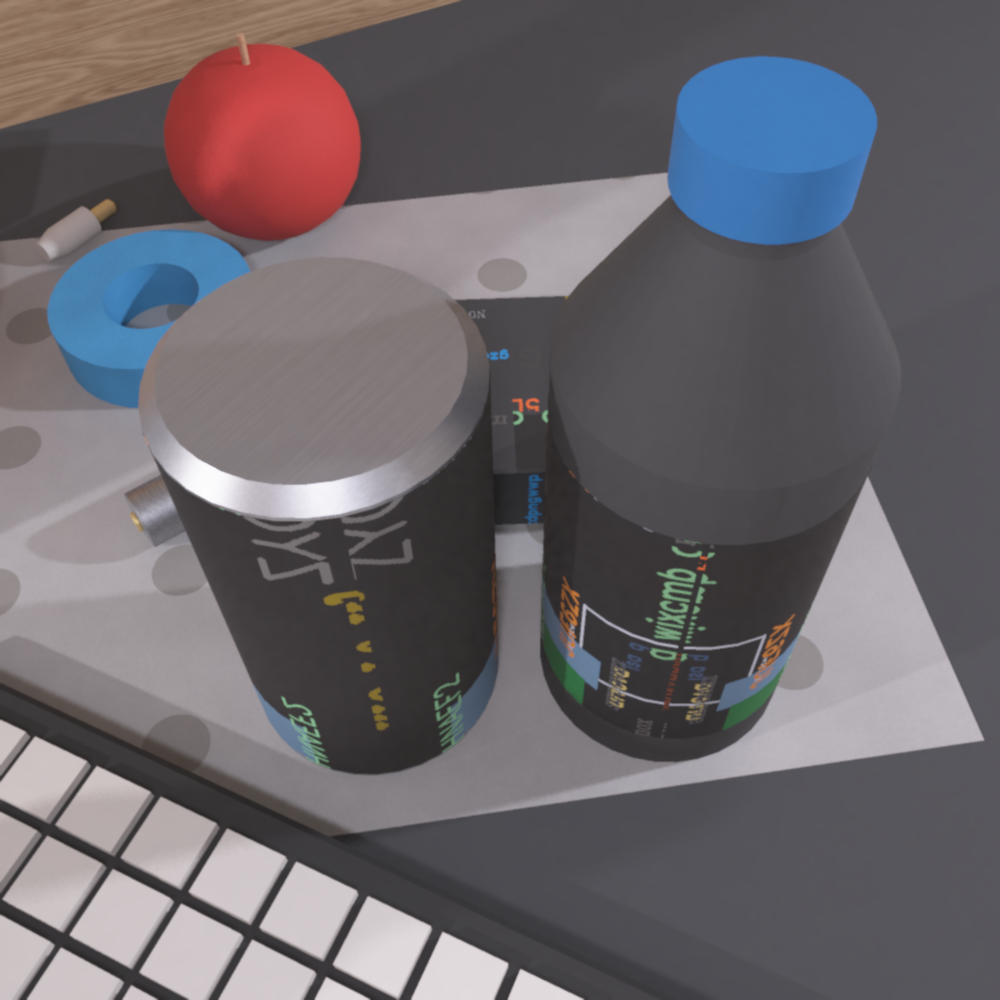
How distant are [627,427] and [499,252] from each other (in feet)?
0.75

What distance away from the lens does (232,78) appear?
35.8 cm

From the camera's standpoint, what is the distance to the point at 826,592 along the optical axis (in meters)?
0.31

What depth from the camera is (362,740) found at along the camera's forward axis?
10.11 inches

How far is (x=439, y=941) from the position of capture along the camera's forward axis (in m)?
0.24

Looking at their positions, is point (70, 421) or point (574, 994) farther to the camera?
point (70, 421)

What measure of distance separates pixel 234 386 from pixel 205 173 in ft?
0.65

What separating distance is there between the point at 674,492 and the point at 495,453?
124mm

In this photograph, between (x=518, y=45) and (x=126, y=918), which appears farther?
(x=518, y=45)

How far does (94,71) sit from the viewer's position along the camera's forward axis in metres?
0.81

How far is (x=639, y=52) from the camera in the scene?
47.8cm

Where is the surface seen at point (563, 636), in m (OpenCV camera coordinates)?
(0.015, 0.033, 0.259)

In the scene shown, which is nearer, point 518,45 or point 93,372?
point 93,372

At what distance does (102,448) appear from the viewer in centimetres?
34.6

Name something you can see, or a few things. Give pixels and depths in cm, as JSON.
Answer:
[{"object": "can", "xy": [339, 500], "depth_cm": 18.3}, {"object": "plug", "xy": [73, 230], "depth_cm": 39.6}]

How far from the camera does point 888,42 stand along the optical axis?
480 millimetres

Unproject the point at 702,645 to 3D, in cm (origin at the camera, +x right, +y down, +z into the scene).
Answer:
(4.3, 3.1, 22.9)
